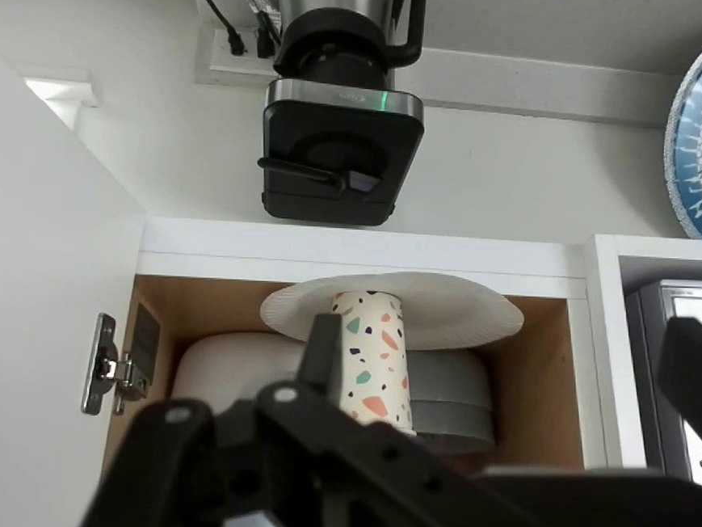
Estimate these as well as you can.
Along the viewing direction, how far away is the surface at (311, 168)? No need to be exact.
702 mm
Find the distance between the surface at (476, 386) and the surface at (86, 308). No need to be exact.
389 mm
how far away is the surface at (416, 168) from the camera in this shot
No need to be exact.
925 mm
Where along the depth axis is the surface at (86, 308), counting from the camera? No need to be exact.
385 mm
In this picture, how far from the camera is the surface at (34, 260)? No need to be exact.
325 mm
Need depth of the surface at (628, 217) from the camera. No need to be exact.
923 mm
